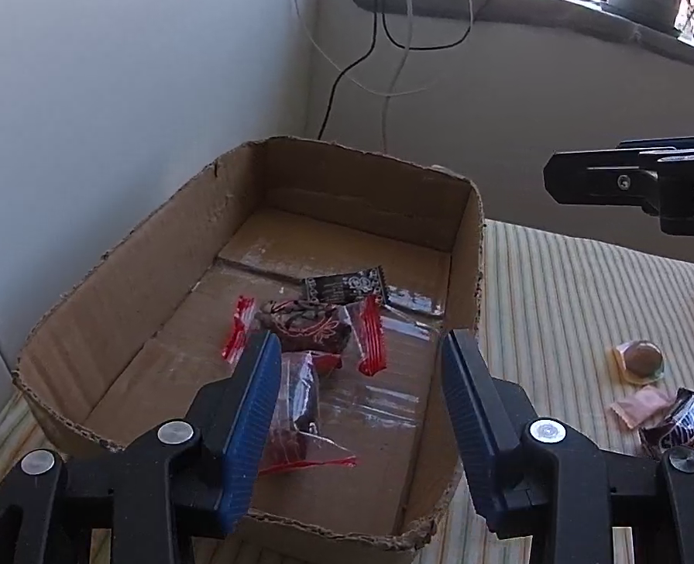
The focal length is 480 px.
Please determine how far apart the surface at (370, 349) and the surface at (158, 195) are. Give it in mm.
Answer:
210mm
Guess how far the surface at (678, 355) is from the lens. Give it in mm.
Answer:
287mm
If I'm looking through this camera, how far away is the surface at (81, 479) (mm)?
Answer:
71mm
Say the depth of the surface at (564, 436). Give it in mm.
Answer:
77mm
